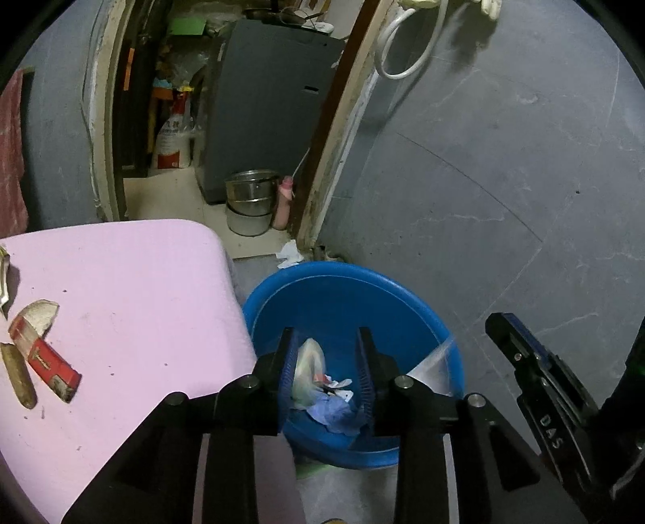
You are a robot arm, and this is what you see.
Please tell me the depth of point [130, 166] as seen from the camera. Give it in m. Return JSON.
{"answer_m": 0.987}
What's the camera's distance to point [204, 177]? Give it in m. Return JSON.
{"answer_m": 0.932}
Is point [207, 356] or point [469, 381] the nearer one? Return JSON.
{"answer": "point [207, 356]"}
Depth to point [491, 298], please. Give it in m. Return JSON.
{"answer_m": 0.483}
